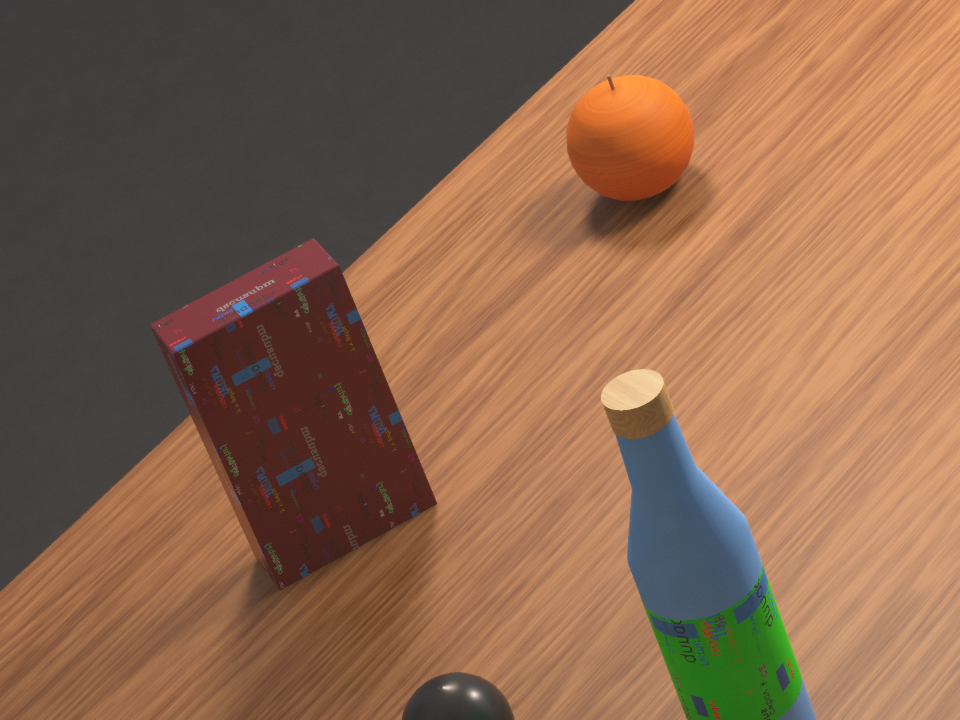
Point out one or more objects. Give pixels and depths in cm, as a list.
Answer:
- box (295, 412): 192.3 cm

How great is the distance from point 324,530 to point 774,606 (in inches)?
14.44

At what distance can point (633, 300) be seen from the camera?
209.1cm

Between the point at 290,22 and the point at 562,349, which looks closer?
the point at 562,349

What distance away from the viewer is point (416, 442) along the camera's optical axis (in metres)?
2.044

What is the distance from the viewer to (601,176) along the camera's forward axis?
2.145m

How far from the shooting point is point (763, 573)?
5.469ft

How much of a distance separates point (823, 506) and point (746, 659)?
22.7cm

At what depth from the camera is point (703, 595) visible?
5.384 ft

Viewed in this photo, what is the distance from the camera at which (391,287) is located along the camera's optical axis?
2187 millimetres

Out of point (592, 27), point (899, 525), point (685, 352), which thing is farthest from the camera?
point (592, 27)

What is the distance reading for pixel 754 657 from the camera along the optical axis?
5.472 ft

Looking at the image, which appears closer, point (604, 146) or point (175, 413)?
point (604, 146)

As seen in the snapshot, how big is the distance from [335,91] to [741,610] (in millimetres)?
2498

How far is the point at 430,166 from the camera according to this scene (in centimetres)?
389.0

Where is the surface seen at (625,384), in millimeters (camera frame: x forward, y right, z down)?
(1614, 67, 11)

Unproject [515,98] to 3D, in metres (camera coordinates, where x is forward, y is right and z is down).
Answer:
(3.952, 0.040, -0.295)

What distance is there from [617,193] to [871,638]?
461mm
